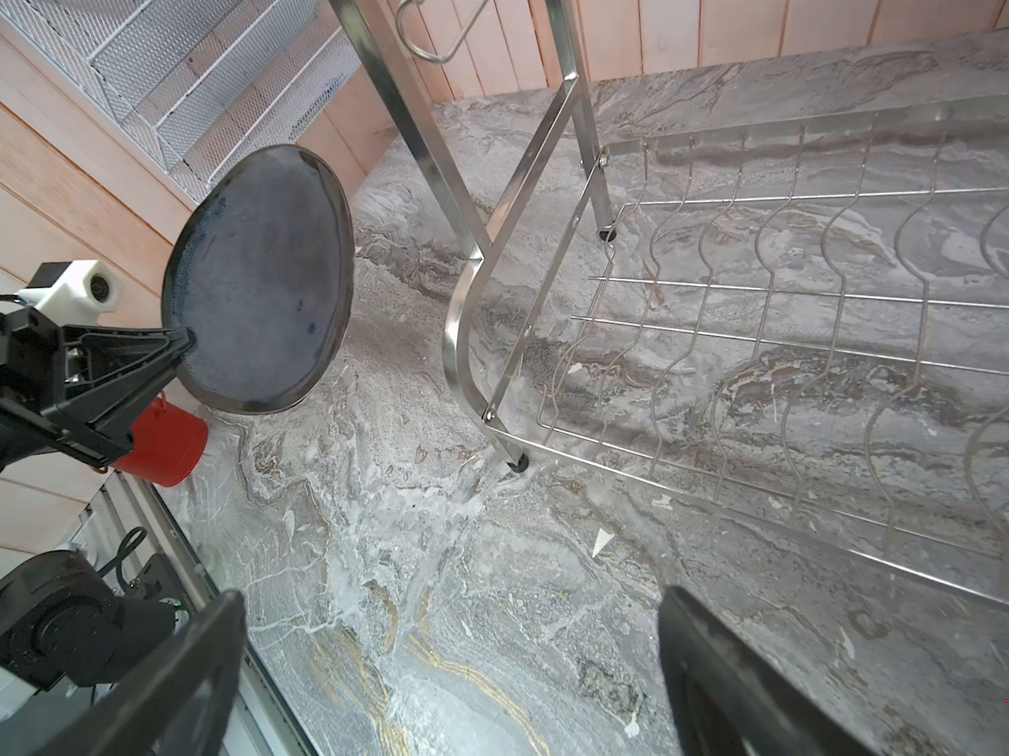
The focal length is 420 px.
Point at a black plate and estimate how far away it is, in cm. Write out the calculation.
Location: (258, 276)
Endpoints: (250, 412), (265, 148)
Apparent size = sqrt((265 - 250)**2 + (412 - 148)**2) = 264 px
Physical size ~ 18.2 cm
Depth = focal length * physical size / apparent size = 420 * 18.2 / 264 = 29.0 cm
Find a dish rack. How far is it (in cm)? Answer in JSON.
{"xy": [817, 358], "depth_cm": 28.1}
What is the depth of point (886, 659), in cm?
20.7
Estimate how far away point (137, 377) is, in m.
0.284
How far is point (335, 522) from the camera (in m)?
0.397
